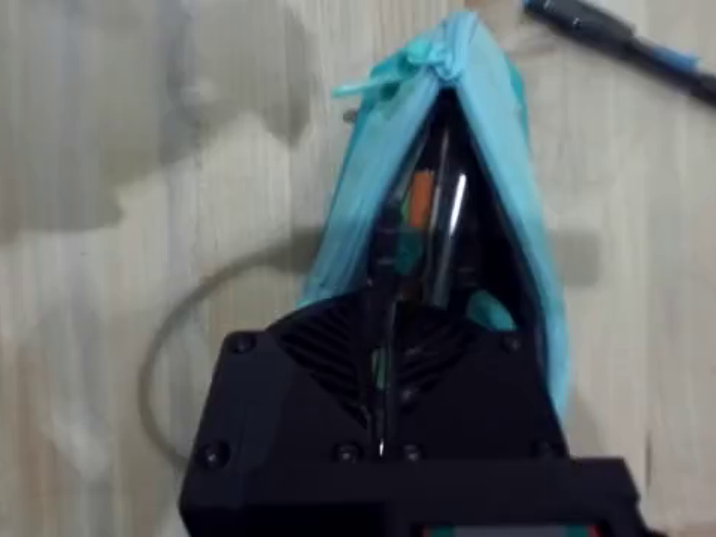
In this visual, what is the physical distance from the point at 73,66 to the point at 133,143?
48 millimetres

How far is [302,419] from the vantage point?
135 millimetres

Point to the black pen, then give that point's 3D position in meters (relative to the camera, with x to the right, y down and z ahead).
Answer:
(651,60), at (0.144, -0.102, 0.262)

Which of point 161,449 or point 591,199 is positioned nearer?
point 591,199

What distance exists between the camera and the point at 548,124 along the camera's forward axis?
267 millimetres

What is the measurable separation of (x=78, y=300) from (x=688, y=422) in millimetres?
321

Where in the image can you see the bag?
(360,224)

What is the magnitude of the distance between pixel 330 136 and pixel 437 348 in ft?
0.498

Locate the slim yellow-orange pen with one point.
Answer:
(415,202)

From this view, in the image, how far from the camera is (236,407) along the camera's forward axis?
0.139m

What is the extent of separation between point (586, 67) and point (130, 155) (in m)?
0.232

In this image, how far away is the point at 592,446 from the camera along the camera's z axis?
279mm

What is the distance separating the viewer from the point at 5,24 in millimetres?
277

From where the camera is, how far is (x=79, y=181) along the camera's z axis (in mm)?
282

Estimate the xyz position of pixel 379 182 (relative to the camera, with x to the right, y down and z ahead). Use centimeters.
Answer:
(0.8, -3.0, 19.1)

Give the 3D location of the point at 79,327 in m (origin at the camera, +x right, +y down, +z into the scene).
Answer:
(-0.145, 0.031, 0.289)

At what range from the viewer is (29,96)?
279mm

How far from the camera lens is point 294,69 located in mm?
272
